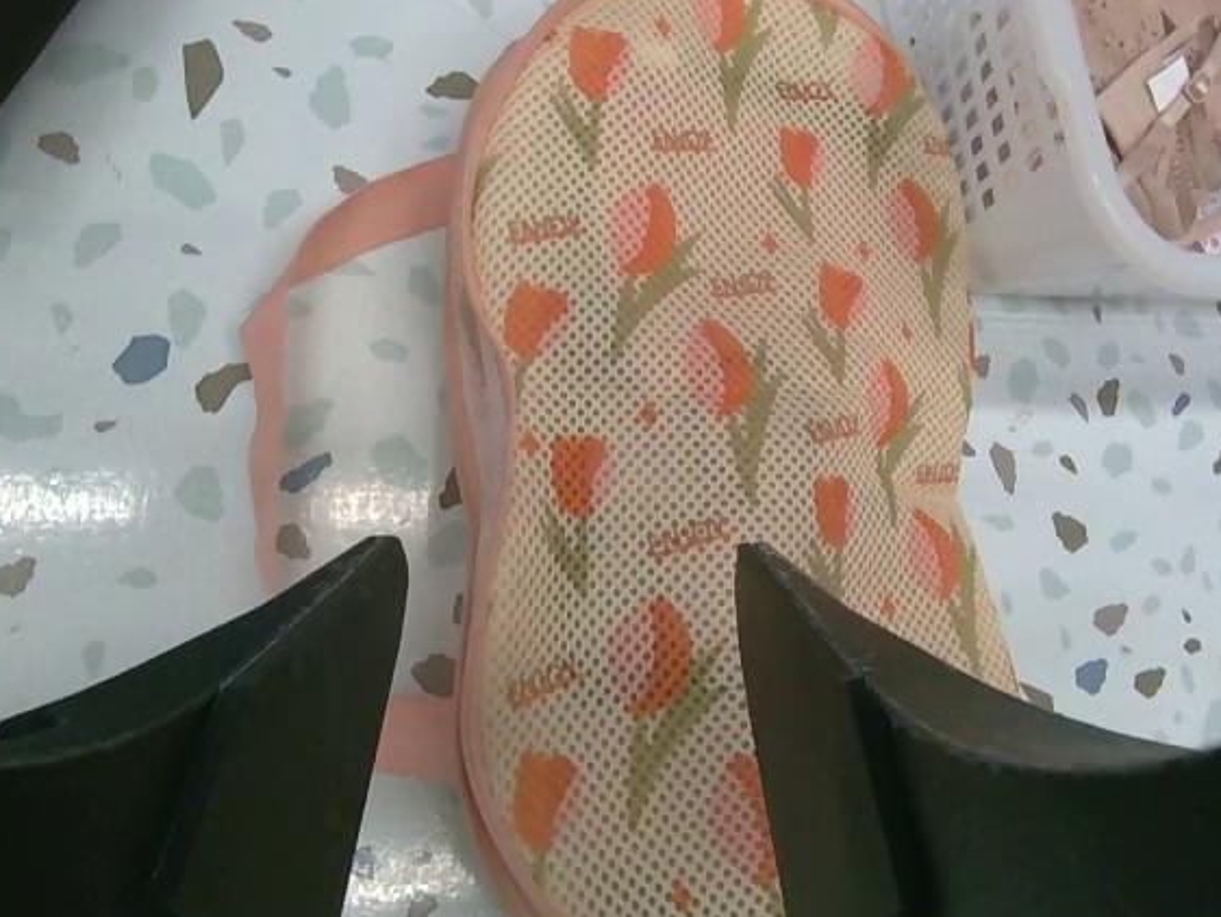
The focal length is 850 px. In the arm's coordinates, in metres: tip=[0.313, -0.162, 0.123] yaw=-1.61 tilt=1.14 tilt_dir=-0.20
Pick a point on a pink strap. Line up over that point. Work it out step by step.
Pink strap: at (407, 203)
Where the gripper would land: (487, 588)
Offset right in the picture ≈ -0.023 m
Offset up in the picture ≈ 0.122 m
Picture right, in the arm's axes = (cos(yaw), sin(yaw)) = (cos(-1.61), sin(-1.61)) = (-0.039, -0.999)
Picture up, in the arm's axes = (-sin(yaw), cos(yaw)) = (0.999, -0.039)
Move = offset right * picture right + offset up * picture up = -0.023 * (-0.039, -0.999) + 0.122 * (0.999, -0.039) = (0.123, 0.018) m
Goal = tip + move = (0.313, -0.162) + (0.123, 0.018) = (0.436, -0.144) m
Length of the move = sqrt(0.123^2 + 0.018^2) = 0.124 m
Lined up before the move (within 0.02 m)? 0.124 >= 0.02, so no
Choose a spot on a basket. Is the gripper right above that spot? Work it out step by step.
Basket: at (976, 1)
Where the gripper would land: (487, 588)
Offset right in the picture ≈ 0.164 m
Offset up in the picture ≈ 0.211 m
Picture right, in the arm's axes = (cos(yaw), sin(yaw)) = (cos(-1.61), sin(-1.61)) = (-0.039, -0.999)
Picture up, in the arm's axes = (-sin(yaw), cos(yaw)) = (0.999, -0.039)
Move = offset right * picture right + offset up * picture up = 0.164 * (-0.039, -0.999) + 0.211 * (0.999, -0.039) = (0.204, -0.172) m
Goal = tip + move = (0.313, -0.162) + (0.204, -0.172) = (0.517, -0.334) m
Length of the move = sqrt(0.204^2 + (-0.172)^2) = 0.267 m
Lined up (within 0.02 m)? 0.267 >= 0.02, so no
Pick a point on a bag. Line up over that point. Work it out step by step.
Bag: at (696, 198)
Where the gripper would land: (487, 588)
Offset right in the picture ≈ 0.057 m
Offset up in the picture ≈ 0.116 m
Picture right, in the arm's axes = (cos(yaw), sin(yaw)) = (cos(-1.61), sin(-1.61)) = (-0.039, -0.999)
Picture up, in the arm's axes = (-sin(yaw), cos(yaw)) = (0.999, -0.039)
Move = offset right * picture right + offset up * picture up = 0.057 * (-0.039, -0.999) + 0.116 * (0.999, -0.039) = (0.114, -0.061) m
Goal = tip + move = (0.313, -0.162) + (0.114, -0.061) = (0.427, -0.223) m
Length of the move = sqrt(0.114^2 + (-0.061)^2) = 0.129 m
Lined up before the move (within 0.02 m)? 0.129 >= 0.02, so no
